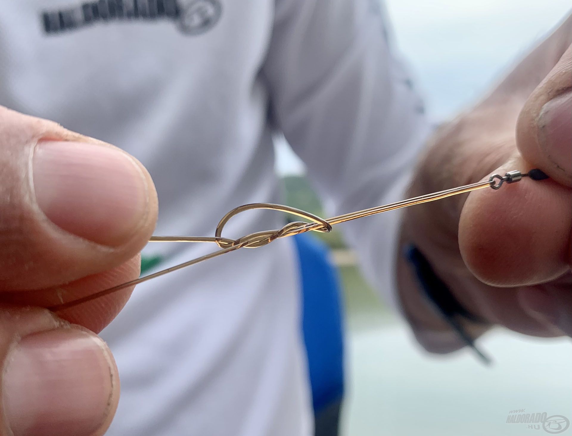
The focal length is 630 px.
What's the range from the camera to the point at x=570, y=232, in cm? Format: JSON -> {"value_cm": 7.7}
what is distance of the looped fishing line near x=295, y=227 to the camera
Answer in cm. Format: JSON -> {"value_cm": 8.1}
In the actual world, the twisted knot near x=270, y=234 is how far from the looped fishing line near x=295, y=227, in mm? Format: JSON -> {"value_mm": 3}
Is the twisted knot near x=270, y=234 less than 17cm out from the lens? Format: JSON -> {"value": true}
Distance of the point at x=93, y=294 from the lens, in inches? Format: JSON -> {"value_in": 3.2}
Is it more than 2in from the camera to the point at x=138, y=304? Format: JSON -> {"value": true}
